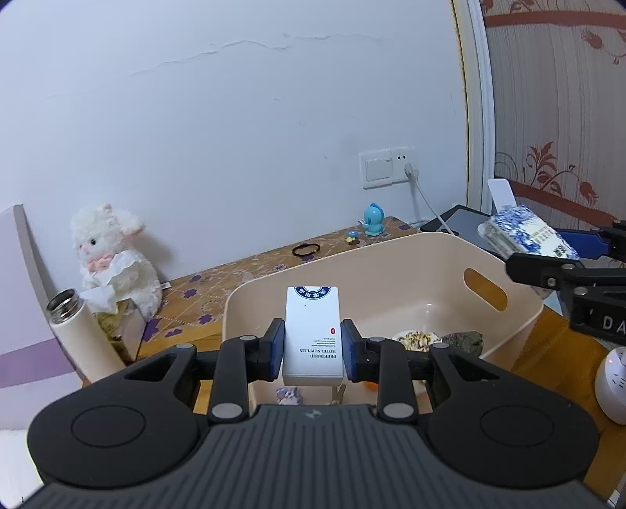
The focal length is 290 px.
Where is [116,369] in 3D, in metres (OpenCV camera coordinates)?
(-0.281, 0.163, 0.323)

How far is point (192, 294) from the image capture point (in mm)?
529

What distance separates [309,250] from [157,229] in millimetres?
328

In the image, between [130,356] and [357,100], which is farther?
[357,100]

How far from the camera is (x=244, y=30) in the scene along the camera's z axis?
0.440 metres

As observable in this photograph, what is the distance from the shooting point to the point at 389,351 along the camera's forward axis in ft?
0.313

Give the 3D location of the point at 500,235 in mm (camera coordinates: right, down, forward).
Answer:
(120, -12, 160)

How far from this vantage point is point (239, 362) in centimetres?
8.4

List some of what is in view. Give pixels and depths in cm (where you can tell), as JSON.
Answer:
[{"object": "beige plastic bin", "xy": [395, 258], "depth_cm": 36.9}, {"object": "white plush lamb", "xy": [114, 258], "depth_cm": 41.8}, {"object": "open white flask", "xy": [78, 333], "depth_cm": 26.8}, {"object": "wooden table", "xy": [555, 345], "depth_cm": 28.3}, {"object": "grey rock", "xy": [463, 342]}, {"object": "small white box", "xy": [312, 333], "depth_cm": 14.7}]

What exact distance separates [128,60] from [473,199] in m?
1.006

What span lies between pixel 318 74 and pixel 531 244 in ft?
1.820

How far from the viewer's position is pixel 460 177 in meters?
0.800

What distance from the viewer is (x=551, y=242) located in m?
0.143

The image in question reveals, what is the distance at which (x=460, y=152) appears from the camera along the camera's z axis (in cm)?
76.0

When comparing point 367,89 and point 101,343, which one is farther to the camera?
point 367,89

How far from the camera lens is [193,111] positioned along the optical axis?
0.477m

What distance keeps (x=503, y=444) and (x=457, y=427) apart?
0.012 meters

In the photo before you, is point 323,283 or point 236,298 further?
point 323,283
